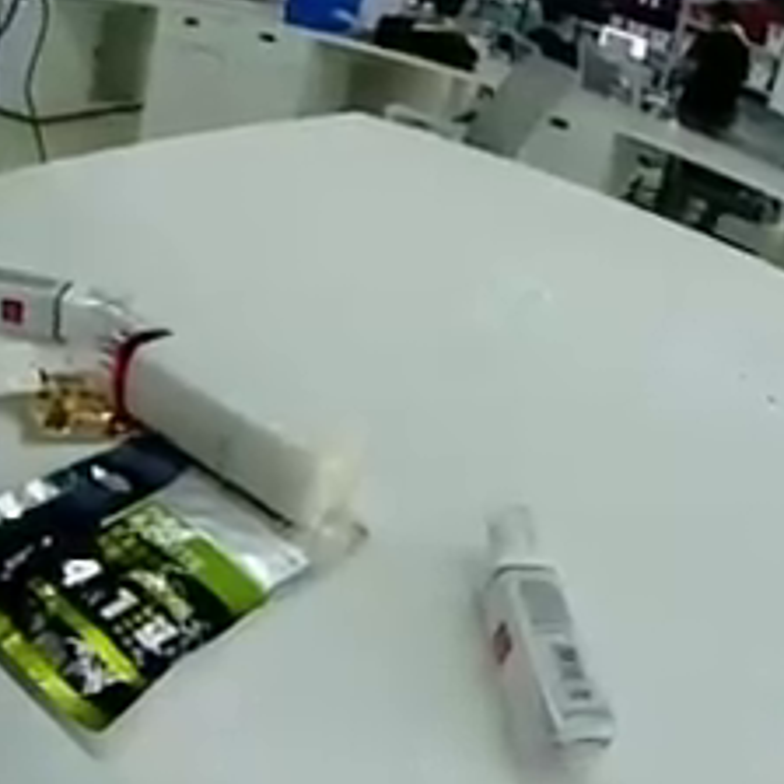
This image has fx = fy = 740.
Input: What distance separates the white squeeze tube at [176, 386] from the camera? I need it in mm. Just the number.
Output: 337
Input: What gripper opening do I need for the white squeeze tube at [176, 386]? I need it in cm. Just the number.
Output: 4.2
